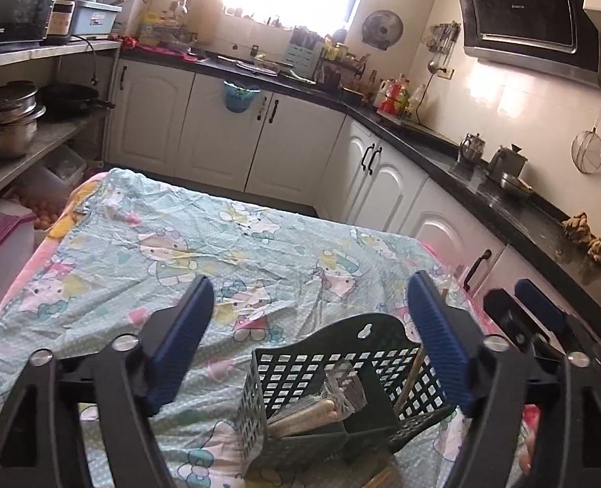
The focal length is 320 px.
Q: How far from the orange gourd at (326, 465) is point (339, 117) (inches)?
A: can't see any orange gourd
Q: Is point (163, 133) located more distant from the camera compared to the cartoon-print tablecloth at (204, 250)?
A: yes
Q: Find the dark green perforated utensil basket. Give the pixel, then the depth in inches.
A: (307, 364), 10.0 inches
